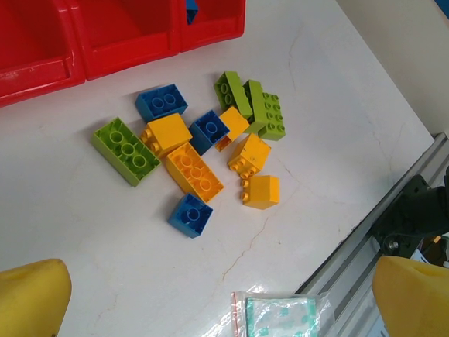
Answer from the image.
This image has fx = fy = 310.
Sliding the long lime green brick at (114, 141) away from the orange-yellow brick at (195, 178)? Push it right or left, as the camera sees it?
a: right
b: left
b

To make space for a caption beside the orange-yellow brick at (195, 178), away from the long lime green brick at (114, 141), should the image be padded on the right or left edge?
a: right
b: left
a

